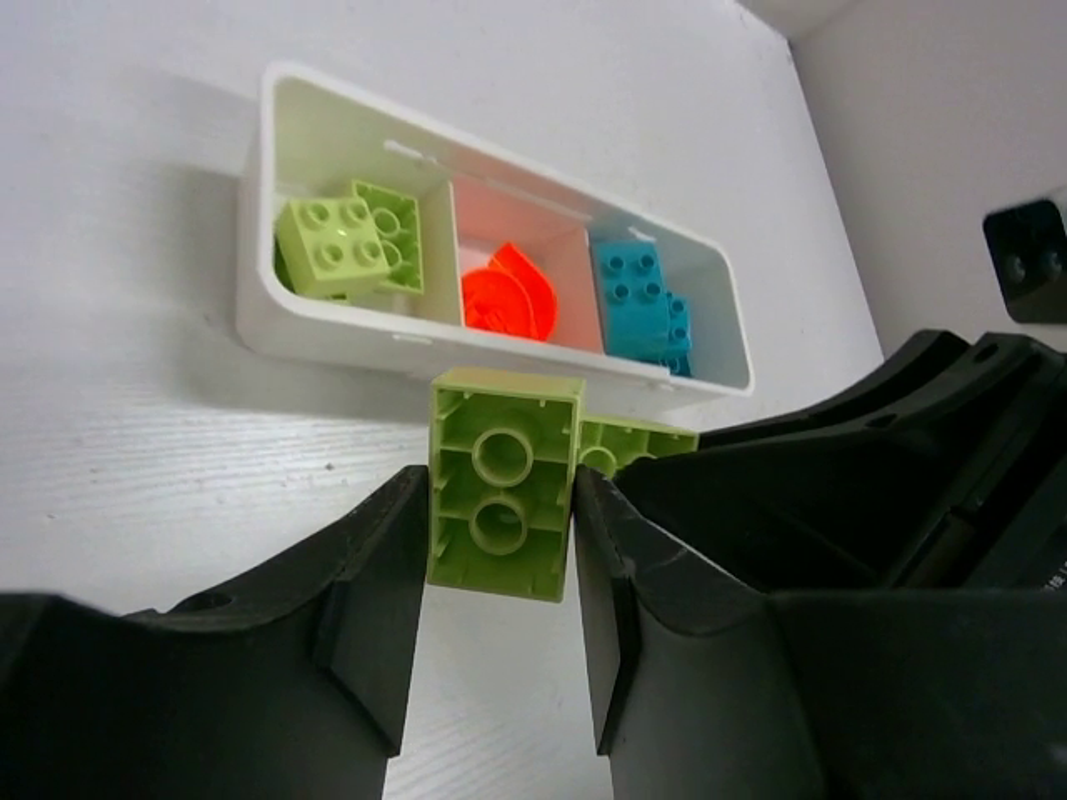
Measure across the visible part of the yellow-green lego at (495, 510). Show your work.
Physical size ≈ 5.0 cm
Edges: (487, 591), (509, 372)
Size in pixels = √((509 − 487)² + (591 − 372)²) = 220 px
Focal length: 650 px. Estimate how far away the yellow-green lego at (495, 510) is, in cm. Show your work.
Depth = focal length × physical size / size in pixels = 650 × 5.0 / 220 = 14.8 cm
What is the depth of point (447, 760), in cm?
26.4
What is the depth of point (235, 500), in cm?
23.8
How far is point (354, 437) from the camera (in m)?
0.275
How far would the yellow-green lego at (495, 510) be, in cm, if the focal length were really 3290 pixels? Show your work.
Depth = focal length × physical size / size in pixels = 3290 × 5.0 / 220 = 74.8 cm
